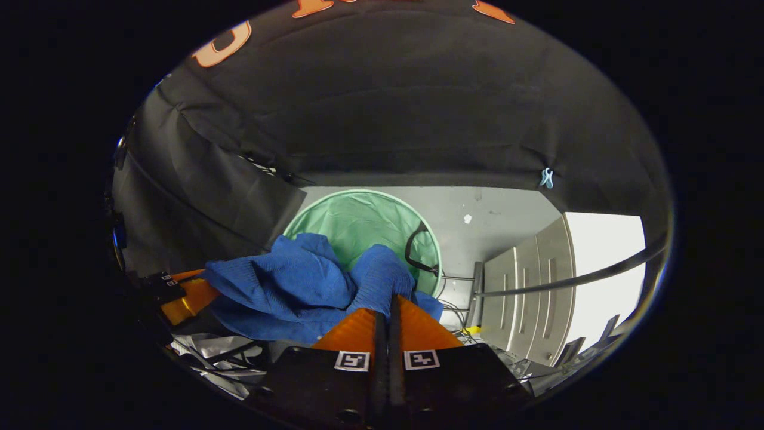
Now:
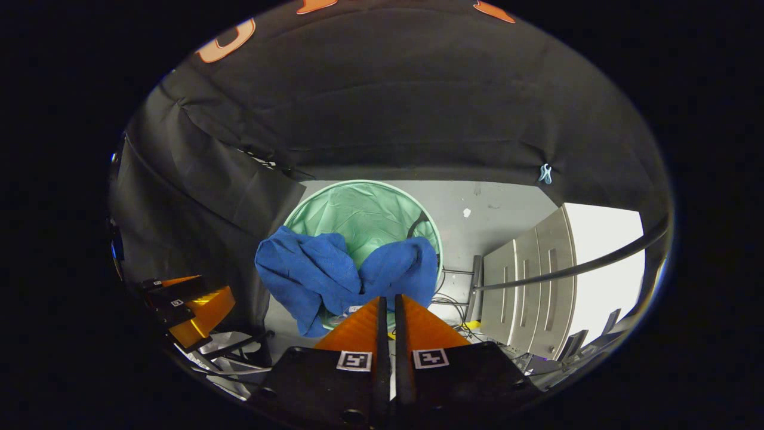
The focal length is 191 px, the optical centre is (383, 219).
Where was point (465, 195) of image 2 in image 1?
[466, 201]
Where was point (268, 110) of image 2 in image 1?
[267, 116]
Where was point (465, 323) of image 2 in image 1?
[466, 329]
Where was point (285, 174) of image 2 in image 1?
[285, 181]
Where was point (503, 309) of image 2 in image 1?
[503, 315]
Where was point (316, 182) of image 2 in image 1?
[317, 188]
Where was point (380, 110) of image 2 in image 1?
[380, 117]
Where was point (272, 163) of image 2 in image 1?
[272, 170]
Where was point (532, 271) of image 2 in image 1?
[532, 279]
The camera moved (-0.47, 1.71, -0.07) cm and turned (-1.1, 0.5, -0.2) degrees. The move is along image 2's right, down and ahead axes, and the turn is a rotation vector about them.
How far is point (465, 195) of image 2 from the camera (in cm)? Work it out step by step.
Match in image 1: (466, 201)
Lens distortion: small
Without the rotation = (466, 201) rotated by (1.1, -0.5, 0.2) degrees = (464, 198)
Disparity in y = 198 - 195 = 3 px, too small to triangulate
Estimated depth ~ 89.8 cm
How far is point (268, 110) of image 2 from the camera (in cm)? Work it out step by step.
Match in image 1: (267, 116)
Lens distortion: too large to triangulate
Estimated depth ~ 53.0 cm
